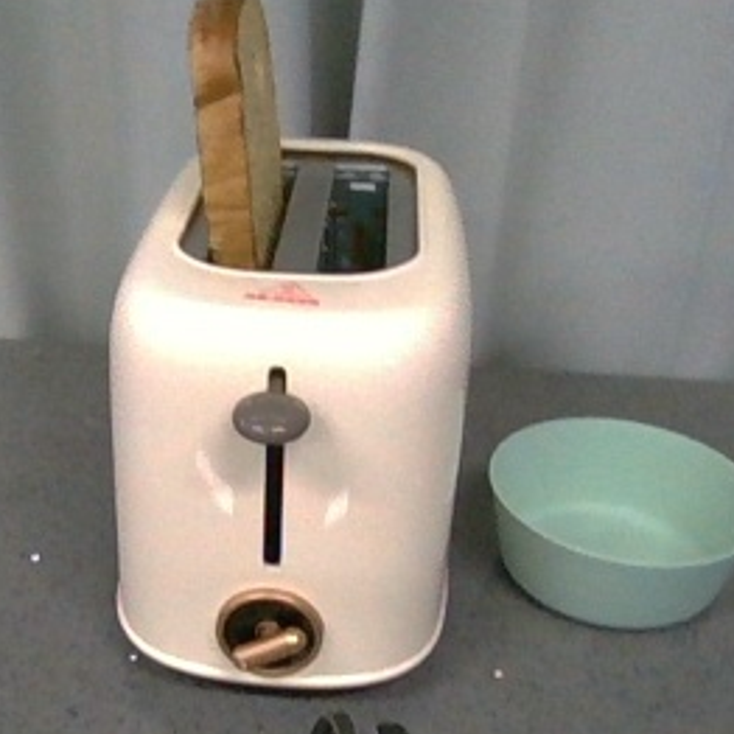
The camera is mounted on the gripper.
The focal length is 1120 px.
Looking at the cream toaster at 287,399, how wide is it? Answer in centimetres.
12 cm
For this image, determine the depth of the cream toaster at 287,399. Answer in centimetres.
34 cm
